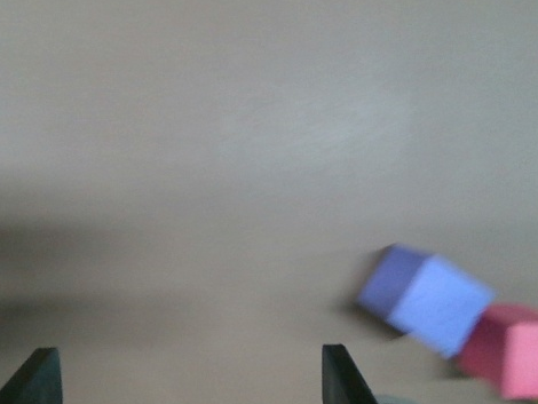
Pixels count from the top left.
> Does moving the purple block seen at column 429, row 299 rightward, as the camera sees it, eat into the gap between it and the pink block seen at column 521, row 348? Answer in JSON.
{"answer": "yes"}
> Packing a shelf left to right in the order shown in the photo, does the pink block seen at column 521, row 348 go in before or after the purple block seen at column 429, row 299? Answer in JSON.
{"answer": "after"}
